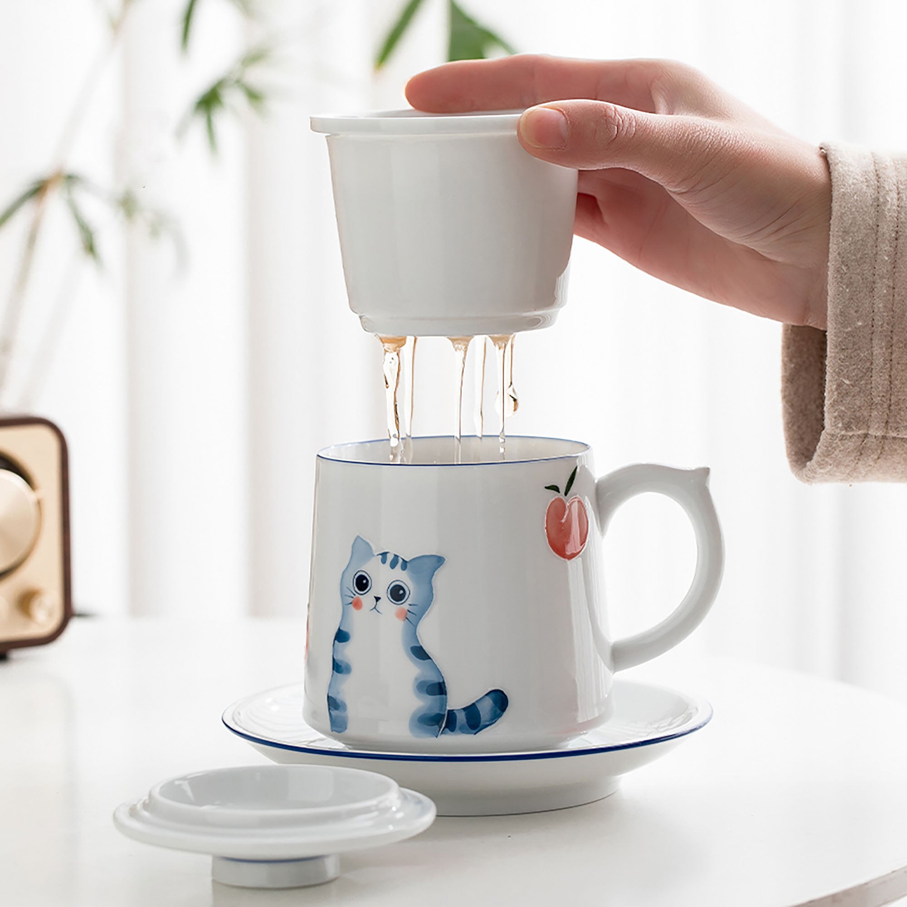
1. What's the depth of point [784, 714] in this frame?
Roughly 72.0 cm.
2. From this vantage point, how far off is the white saucer near [491, 770]?
Roughly 58.2 cm.
3. The white ceramic mug near [478, 593] is how far from the camera?
Roughly 59.3 cm.
4. Give me the depth of the ceramic lid near [276, 820].
Roughly 53.0 cm.
5. Using depth, how far is the white ceramic mug near [478, 593] from point [784, 714]?
Roughly 17.6 cm.
6. Camera distance of point [7, 454]?
Roughly 82.7 cm.
7. does the camera sit more than 120 cm from point [510, 538]
No.
8. Judging from the image, how far is the white saucer near [491, 770] from the ceramic lid near [276, 820]?
Roughly 7.7 cm.
